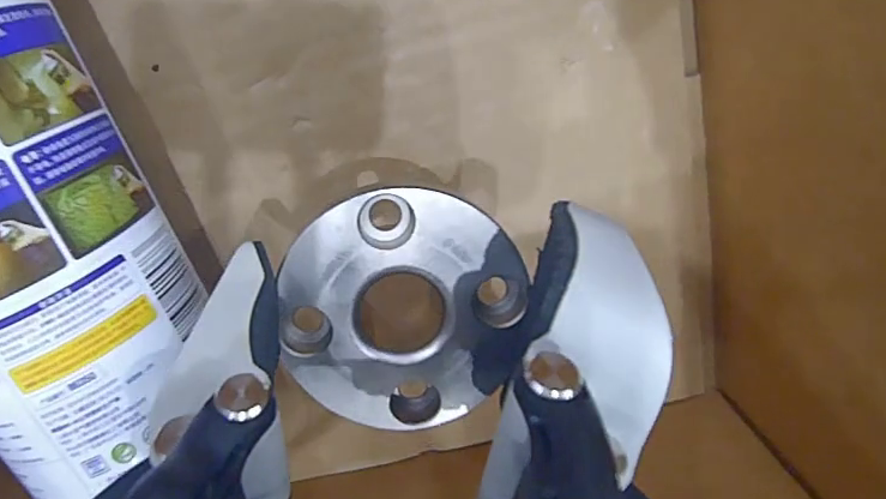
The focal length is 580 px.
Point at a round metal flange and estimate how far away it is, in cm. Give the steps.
Pixel: (403, 376)
Edges: (365, 423), (428, 189)
Apparent size = sqrt((428 - 365)^2 + (423 - 189)^2) = 242 px
Physical size: about 5.5 cm
Distance = focal length * physical size / apparent size = 580 * 5.5 / 242 = 13.2 cm
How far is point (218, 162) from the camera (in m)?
0.165
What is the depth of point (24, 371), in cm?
11.7
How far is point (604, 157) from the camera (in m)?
0.165
